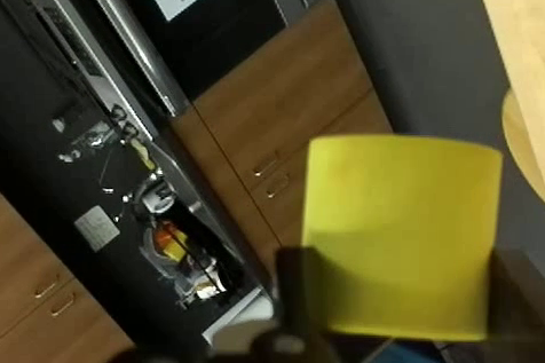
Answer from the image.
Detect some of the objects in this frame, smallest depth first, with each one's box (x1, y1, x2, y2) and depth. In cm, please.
- white paper sign: [74, 206, 119, 251], 306.1 cm
- wooden cabinet: [254, 92, 390, 246], 307.5 cm

